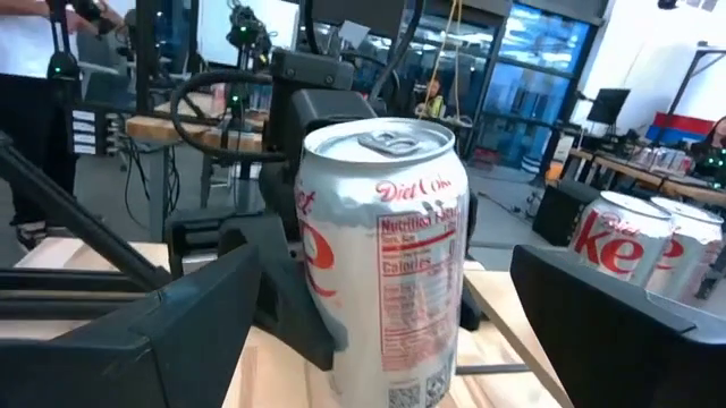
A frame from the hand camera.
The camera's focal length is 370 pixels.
With image rows numbered from the top starting at zero, is the row number of the silver-and-red can seen at x=381, y=186 larger than that of the Coke can seen at x=686, y=261?
A. yes
B. no

B.

Scanning the photo from the right edge inward, does the silver-and-red can seen at x=381, y=186 show up later than the Coke can seen at x=686, y=261?
A. yes
B. no

A.

If I drag the lid seen at x=381, y=139 straight toward the Coke can seen at x=686, y=261, which way does it move in the image, left or right?
A. left
B. right

B.

Suppose a depth sensor's output is colored so far things are bright and near things are dark. Which of the Coke can seen at x=686, y=261 or the lid seen at x=381, y=139 shows up darker?
A. the Coke can
B. the lid

B.

